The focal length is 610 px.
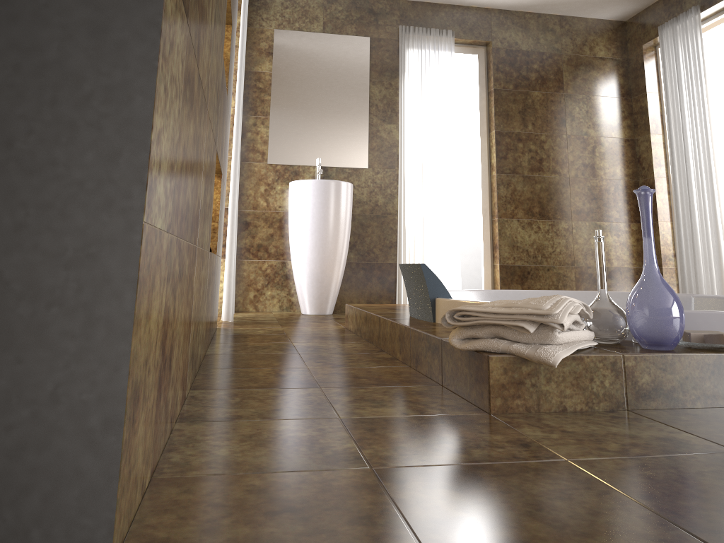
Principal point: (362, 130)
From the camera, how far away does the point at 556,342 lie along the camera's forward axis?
139cm

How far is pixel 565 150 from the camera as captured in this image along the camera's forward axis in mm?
5065

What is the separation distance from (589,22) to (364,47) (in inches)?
80.6

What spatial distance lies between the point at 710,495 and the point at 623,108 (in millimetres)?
4769

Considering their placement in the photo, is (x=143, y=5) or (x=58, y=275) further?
(x=143, y=5)

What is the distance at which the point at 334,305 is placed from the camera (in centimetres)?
418

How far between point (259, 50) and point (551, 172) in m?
2.55

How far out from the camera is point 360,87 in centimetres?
484

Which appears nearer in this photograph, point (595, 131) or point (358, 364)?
point (358, 364)

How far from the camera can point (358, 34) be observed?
195 inches

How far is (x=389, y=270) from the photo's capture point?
15.0ft

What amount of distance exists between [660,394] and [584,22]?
4414mm

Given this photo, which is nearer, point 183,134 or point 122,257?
point 122,257

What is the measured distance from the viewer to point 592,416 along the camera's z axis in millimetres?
1343

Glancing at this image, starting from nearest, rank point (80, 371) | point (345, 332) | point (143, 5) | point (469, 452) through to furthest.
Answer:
point (80, 371) < point (143, 5) < point (469, 452) < point (345, 332)

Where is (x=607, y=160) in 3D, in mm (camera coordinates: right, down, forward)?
(2058, 244, 5119)

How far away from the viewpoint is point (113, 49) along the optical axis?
750mm

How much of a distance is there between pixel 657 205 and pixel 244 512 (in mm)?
4818

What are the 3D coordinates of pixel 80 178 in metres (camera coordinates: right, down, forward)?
(-0.33, 0.06, 0.71)

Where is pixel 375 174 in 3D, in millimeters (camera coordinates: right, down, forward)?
(107, 335, 4721)

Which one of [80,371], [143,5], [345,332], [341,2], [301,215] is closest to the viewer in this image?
[80,371]

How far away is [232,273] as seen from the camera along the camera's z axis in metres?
3.34

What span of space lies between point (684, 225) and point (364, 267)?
237 cm
